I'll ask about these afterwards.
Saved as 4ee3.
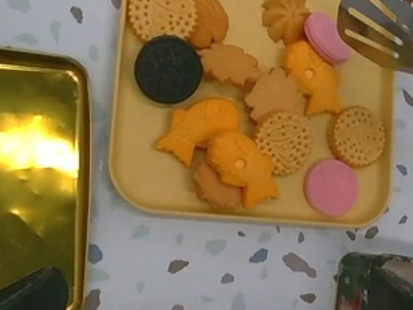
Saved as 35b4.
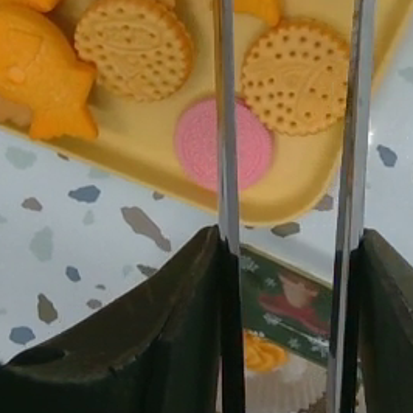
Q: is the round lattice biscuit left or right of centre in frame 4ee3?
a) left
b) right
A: b) right
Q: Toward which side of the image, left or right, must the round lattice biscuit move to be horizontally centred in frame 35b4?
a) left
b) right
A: b) right
